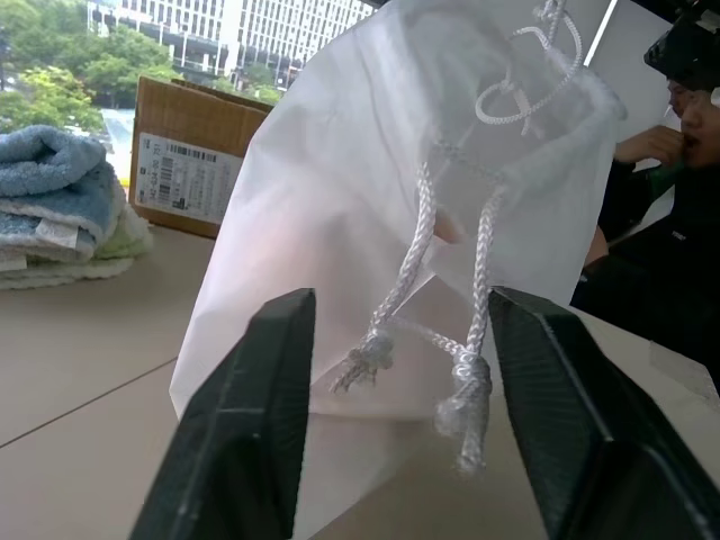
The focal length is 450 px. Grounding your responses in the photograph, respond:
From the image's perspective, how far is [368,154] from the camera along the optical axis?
14.0 cm

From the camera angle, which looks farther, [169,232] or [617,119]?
[169,232]

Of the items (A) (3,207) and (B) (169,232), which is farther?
(B) (169,232)

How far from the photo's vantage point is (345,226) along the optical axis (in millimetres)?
134

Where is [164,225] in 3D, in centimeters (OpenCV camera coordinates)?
(-23.2, -5.7, 52.1)

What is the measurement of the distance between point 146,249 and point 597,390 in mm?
469

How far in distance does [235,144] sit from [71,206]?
7.28 inches

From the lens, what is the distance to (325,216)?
0.450ft

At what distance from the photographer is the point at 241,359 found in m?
0.069

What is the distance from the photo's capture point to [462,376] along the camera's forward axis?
0.096 metres

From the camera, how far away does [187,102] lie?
47.2cm

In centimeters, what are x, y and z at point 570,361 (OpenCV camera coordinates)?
(3.1, 1.3, 6.7)

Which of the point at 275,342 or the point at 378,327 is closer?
the point at 275,342

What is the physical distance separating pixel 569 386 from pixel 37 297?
0.415m

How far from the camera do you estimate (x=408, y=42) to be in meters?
0.149

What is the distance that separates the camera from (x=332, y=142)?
0.494 feet

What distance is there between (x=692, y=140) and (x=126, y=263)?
1.028 metres
